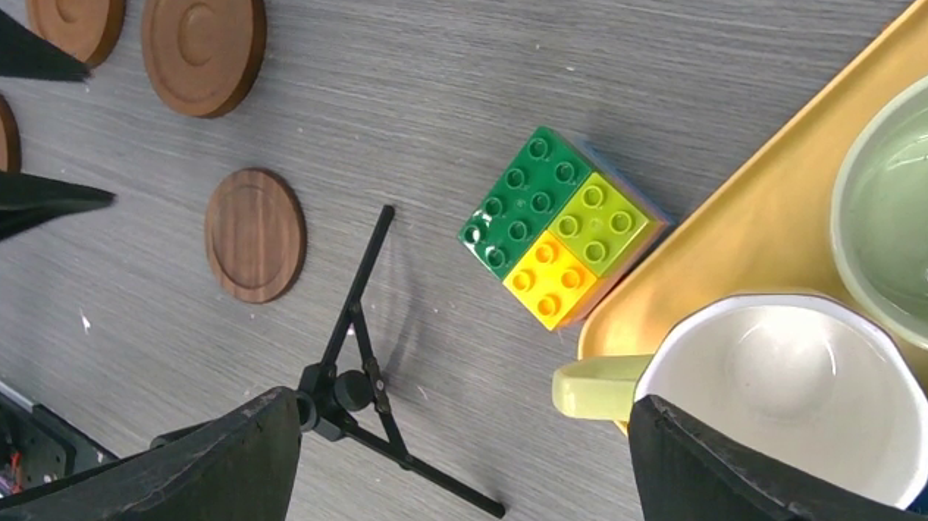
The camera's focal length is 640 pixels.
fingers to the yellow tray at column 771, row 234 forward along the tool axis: 133 millimetres.
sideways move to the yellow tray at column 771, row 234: 137 millimetres right.
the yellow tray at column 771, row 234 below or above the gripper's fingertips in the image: Above.
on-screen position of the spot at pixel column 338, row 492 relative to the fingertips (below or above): Below.
